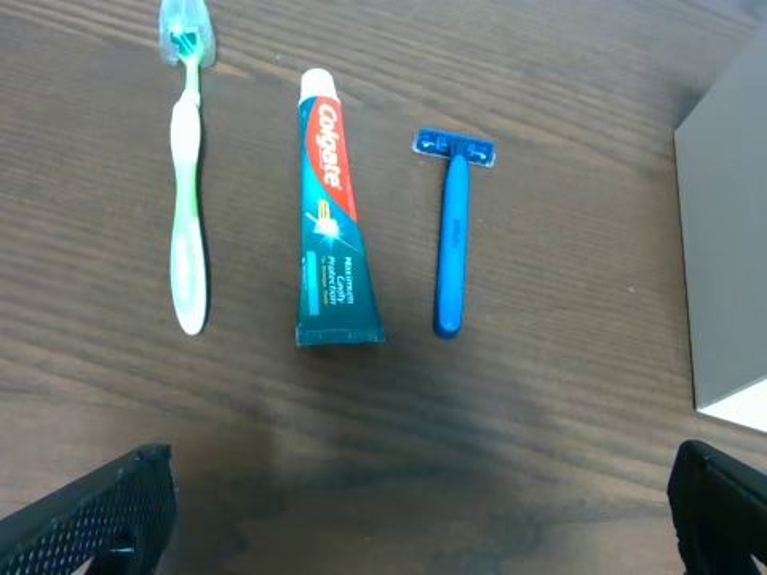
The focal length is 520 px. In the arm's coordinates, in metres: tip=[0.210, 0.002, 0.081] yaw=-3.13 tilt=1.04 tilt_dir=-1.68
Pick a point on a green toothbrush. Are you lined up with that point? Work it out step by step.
Green toothbrush: pixel (187, 32)
Going straight down, the gripper lands at: (349, 537)
Error right in the picture ≈ -0.101 m
Error up in the picture ≈ 0.223 m
Picture right, in the arm's axes = (cos(yaw), sin(yaw)) = (cos(-3.13), sin(-3.13)) = (-1.000, -0.012)
Picture up, in the arm's axes = (-sin(yaw), cos(yaw)) = (0.012, -1.000)
Move = error right × picture right + error up × picture up = -0.101 × (-1.000, -0.012) + 0.223 × (0.012, -1.000) = (0.104, -0.222) m
Target = tip + move = (0.210, 0.002) + (0.104, -0.222) = (0.314, -0.220) m
Length of the move = √(0.104² + (-0.222)²) = 0.245 m
Lined up (within 0.02 m)? 0.245 ≥ 0.02, so no
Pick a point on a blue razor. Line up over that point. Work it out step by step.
Blue razor: pixel (467, 150)
Going straight down, the gripper lands at: (349, 537)
Error right in the picture ≈ 0.045 m
Error up in the picture ≈ 0.181 m
Picture right, in the arm's axes = (cos(yaw), sin(yaw)) = (cos(-3.13), sin(-3.13)) = (-1.000, -0.012)
Picture up, in the arm's axes = (-sin(yaw), cos(yaw)) = (0.012, -1.000)
Move = error right × picture right + error up × picture up = 0.045 × (-1.000, -0.012) + 0.181 × (0.012, -1.000) = (-0.043, -0.182) m
Target = tip + move = (0.210, 0.002) + (-0.043, -0.182) = (0.167, -0.180) m
Length of the move = √((-0.043)² + (-0.182)²) = 0.187 m
Already lined up (within 0.02 m)? 0.187 ≥ 0.02, so no
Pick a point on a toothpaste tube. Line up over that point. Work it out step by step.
Toothpaste tube: pixel (339, 320)
Going straight down, the gripper lands at: (349, 537)
Error right in the picture ≈ -0.011 m
Error up in the picture ≈ 0.076 m
Picture right, in the arm's axes = (cos(yaw), sin(yaw)) = (cos(-3.13), sin(-3.13)) = (-1.000, -0.012)
Picture up, in the arm's axes = (-sin(yaw), cos(yaw)) = (0.012, -1.000)
Move = error right × picture right + error up × picture up = -0.011 × (-1.000, -0.012) + 0.076 × (0.012, -1.000) = (0.012, -0.076) m
Target = tip + move = (0.210, 0.002) + (0.012, -0.076) = (0.222, -0.074) m
Length of the move = √(0.012² + (-0.076)²) = 0.077 m
Already lined up (within 0.02 m)? 0.077 ≥ 0.02, so no
